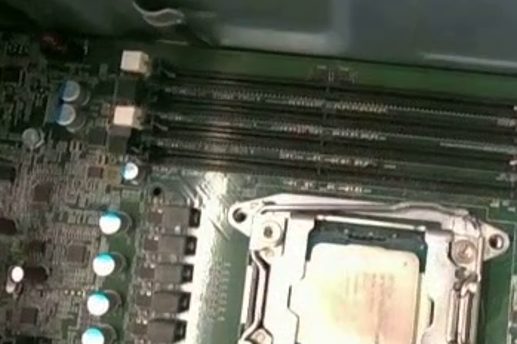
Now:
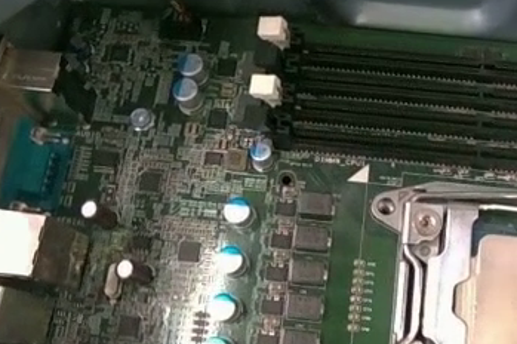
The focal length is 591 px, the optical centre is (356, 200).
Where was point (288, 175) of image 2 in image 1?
[158, 187]
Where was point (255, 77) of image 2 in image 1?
[118, 110]
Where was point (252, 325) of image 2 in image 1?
[128, 315]
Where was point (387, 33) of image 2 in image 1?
[248, 54]
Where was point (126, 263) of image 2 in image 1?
[18, 268]
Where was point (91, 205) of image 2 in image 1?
out of view
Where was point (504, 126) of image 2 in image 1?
[345, 144]
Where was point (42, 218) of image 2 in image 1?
out of view
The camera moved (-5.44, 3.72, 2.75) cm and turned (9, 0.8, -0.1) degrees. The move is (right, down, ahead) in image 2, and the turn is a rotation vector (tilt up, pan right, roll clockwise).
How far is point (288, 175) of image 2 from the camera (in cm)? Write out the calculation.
In image 1: (158, 187)
Lens distortion: small
Corrected for the turn = (158, 187) rotated by (-9, -0.8, 0.1) degrees = (147, 280)
Shift in x = 147 - 288 = -141 px
Pixels from centre = 147 - 356 = -209 px
Depth = (focal length * move right - pixels from centre * move ahead) / shift = (591 * (-5.44) - (-209) * 2.75) / (-141) = (-3215.04 - (-574.75)) / (-141) = -2640.29 / (-141) = 18.7 cm
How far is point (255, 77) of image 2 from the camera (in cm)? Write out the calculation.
In image 1: (118, 110)
Lens distortion: small
Corrected for the turn = (118, 110) rotated by (-9, -0.8, 0.1) degrees = (111, 203)
Shift in x = 111 - 255 = -144 px
Pixels from centre = 111 - 356 = -245 px
Depth = (focal length * move right - pixels from centre * move ahead) / shift = (591 * (-5.44) - (-245) * 2.75) / (-144) = (-3215.04 - (-673.75)) / (-144) = -2541.29 / (-144) = 17.6 cm
